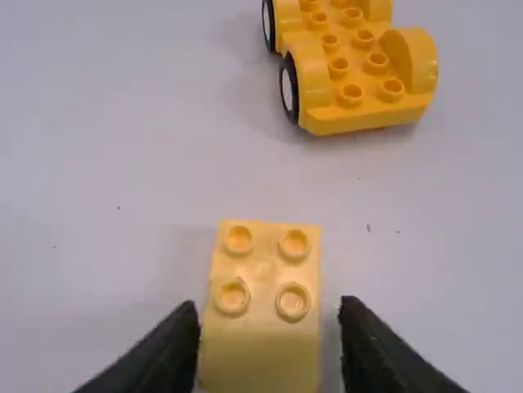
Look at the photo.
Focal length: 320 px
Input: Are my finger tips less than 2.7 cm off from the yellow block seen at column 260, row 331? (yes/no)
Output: Yes.
